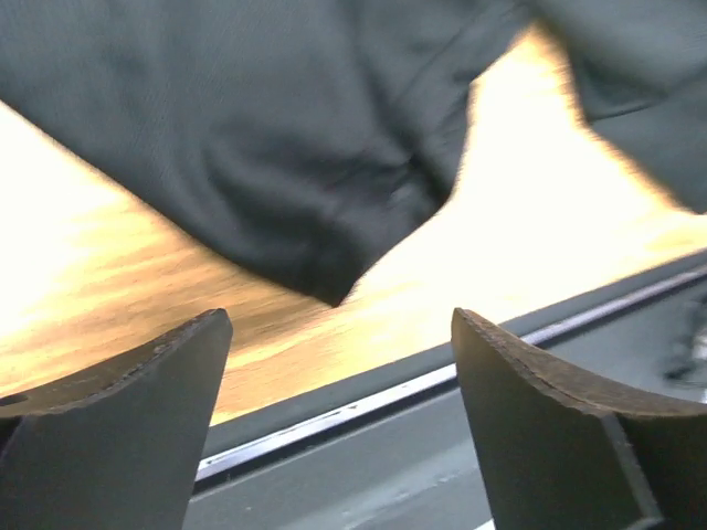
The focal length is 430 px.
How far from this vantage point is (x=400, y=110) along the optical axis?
157 mm

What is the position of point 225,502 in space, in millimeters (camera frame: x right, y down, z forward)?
(-58, 102, 189)

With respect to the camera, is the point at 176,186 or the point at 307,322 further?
the point at 307,322

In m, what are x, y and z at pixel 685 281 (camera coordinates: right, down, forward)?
(0.220, 0.007, 0.286)

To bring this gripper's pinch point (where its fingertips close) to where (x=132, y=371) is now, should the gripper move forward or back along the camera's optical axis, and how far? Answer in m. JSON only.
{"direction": "back", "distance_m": 0.057}

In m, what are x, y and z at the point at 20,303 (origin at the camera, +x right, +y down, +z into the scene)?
(-0.101, 0.010, 0.128)

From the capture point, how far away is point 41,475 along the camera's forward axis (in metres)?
0.064

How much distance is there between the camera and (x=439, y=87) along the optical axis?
6.29 inches

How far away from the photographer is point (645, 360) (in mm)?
302

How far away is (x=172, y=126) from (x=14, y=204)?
0.048m

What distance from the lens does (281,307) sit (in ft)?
0.546

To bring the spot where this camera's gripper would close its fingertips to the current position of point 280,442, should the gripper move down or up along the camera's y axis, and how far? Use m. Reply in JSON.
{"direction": "down", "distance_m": 0.060}

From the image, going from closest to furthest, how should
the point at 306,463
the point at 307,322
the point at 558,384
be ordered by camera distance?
the point at 558,384, the point at 307,322, the point at 306,463

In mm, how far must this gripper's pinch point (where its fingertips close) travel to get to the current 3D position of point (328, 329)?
32

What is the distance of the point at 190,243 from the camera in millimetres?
143

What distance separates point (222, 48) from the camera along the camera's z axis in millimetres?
126

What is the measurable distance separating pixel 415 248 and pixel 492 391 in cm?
8.4

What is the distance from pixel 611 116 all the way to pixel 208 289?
0.197 metres

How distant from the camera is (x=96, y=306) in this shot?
0.452 ft

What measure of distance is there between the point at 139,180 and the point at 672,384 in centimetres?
38.4

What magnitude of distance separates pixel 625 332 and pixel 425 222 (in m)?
0.185

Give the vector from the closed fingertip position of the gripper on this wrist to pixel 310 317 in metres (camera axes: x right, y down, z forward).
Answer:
(-0.012, 0.002, 0.024)

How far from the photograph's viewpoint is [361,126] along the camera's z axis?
15.3 cm

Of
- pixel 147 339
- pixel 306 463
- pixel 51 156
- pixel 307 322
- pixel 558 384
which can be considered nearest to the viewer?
pixel 558 384

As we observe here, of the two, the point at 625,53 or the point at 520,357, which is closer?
the point at 520,357

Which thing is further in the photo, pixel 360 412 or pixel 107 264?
pixel 360 412

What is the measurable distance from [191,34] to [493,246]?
0.483ft
